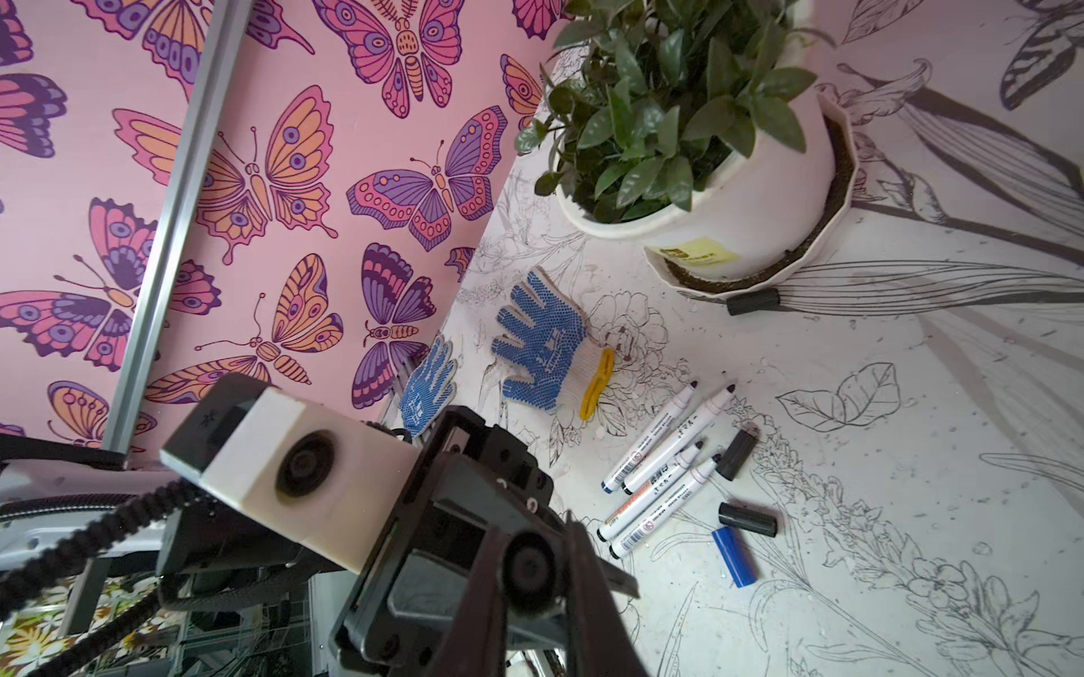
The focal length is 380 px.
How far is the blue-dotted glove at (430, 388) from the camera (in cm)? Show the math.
Real size ≈ 15.2 cm
Opposite edges: (405, 427), (450, 358)
Size in pixels = sqrt((450 - 405)^2 + (427 - 358)^2) = 82 px
Depth = focal length * real size / size in pixels = 380 * 15.2 / 82 = 70.4 cm
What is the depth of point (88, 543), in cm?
11.5
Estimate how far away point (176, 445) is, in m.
0.11
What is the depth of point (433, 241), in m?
0.70
